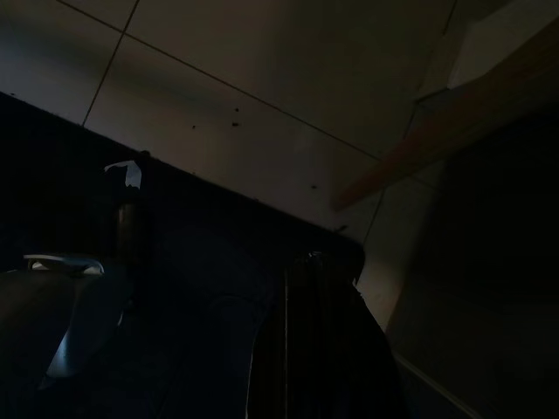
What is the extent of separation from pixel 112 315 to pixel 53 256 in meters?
0.10

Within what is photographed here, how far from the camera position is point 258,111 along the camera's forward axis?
63.1 centimetres

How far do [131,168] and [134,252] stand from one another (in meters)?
0.14

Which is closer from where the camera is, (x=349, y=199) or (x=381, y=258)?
(x=349, y=199)

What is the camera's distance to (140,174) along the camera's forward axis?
0.60 metres

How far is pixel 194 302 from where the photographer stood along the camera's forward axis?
60.6 cm

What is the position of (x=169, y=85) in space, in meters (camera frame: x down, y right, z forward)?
(-0.203, -0.188, 0.604)

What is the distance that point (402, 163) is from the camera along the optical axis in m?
0.36

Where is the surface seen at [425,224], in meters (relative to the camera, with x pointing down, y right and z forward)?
(0.038, 0.280, 0.680)

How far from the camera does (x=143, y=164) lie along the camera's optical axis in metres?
0.60

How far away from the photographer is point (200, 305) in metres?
0.61

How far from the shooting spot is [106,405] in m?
0.58

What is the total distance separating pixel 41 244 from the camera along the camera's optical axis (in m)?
0.57

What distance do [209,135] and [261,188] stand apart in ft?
0.42

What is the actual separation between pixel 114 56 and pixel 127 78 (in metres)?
0.04

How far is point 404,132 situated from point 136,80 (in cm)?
49.1

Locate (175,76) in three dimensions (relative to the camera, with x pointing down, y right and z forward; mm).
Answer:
(-220, -177, 605)

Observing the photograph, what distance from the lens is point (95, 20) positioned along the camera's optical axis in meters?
0.58

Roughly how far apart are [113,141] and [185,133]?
11.8 cm
